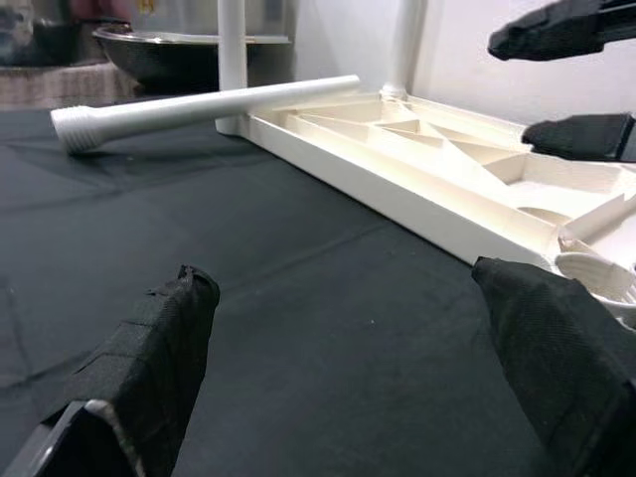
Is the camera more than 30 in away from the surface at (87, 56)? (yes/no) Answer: yes
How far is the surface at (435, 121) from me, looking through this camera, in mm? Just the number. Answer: 645
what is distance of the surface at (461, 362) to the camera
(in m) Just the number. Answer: 0.220
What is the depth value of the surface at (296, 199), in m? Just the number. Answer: 0.387
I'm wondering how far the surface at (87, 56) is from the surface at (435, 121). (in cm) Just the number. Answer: 90.7
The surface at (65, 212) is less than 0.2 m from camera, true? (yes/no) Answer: no
